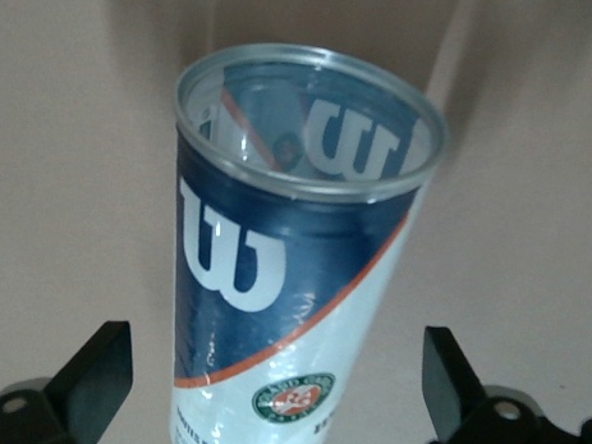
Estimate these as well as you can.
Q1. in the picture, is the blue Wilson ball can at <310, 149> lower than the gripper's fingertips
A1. No

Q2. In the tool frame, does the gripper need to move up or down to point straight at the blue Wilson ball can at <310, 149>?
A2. Up

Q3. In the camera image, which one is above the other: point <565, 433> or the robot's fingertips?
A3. The robot's fingertips

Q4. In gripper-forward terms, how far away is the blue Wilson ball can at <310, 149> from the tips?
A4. About 0.7 inches

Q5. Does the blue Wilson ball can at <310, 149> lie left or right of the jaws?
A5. Right

